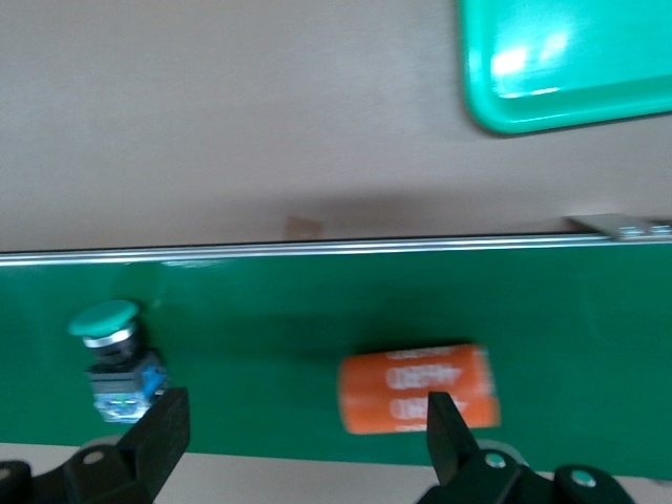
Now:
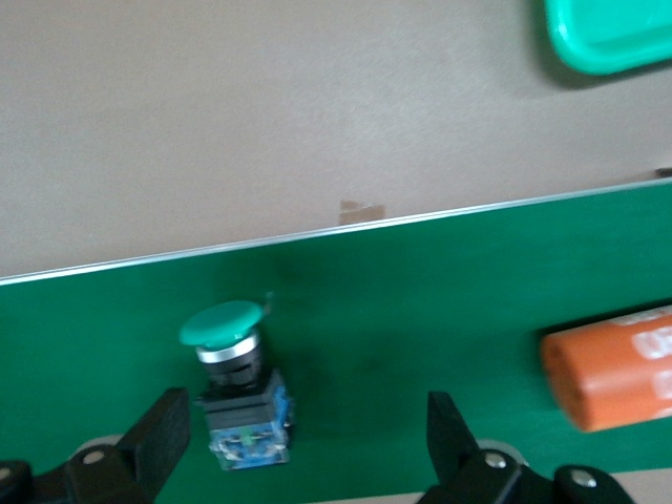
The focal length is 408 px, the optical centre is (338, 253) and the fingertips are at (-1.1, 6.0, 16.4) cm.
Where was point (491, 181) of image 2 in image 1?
[417, 213]
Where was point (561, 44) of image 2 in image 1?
[471, 102]
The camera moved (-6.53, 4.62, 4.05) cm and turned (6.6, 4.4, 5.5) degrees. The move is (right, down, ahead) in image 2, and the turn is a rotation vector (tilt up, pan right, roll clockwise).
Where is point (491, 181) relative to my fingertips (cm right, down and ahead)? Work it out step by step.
Same point in image 1: (417, 213)
Lens distortion: small
With the camera's turn undone = (417, 213) rotated by (-6.6, -4.4, -5.5) degrees = (383, 255)
Shift in x = 383 - 491 = -108 px
Pixels from centre = 383 - 338 = 45 px
Depth = (focal length * move right - pixels from centre * move ahead) / shift = (408 * (-6.53) - 45 * 4.05) / (-108) = (-2664.24 - 182.25) / (-108) = -2846.49 / (-108) = 26.4 cm
Right of the camera = (x - centre x) * depth / focal length = (491 - 338) * 26.4 / 408 = 9.9 cm
Down from the camera = (y - centre y) * depth / focal length = (181 - 253) * 26.4 / 408 = -4.7 cm
Offset = (right, down, depth) - fingertips = (9.9, -4.7, 26.4) - (-1.1, 6.0, 16.4) = (11.0, -10.7, 10.0) cm
Would closing now pinch that exact spot? no
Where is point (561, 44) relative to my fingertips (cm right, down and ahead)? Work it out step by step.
Same point in image 1: (471, 102)
Lens distortion: small
With the camera's turn undone = (471, 102) rotated by (-6.6, -4.4, -5.5) degrees = (421, 146)
Shift in x = 421 - 561 = -140 px
Pixels from centre = 421 - 338 = 83 px
Depth = (focal length * move right - pixels from centre * move ahead) / shift = (408 * (-6.53) - 83 * 4.05) / (-140) = (-2664.24 - 336.15) / (-140) = -3000.39 / (-140) = 21.4 cm
Right of the camera ~ 11.8 cm
Down from the camera ~ -11.1 cm
Offset = (right, down, depth) - fingertips = (11.8, -11.1, 21.4) - (-1.1, 6.0, 16.4) = (12.9, -17.1, 5.0) cm
Would closing now pinch that exact spot? no
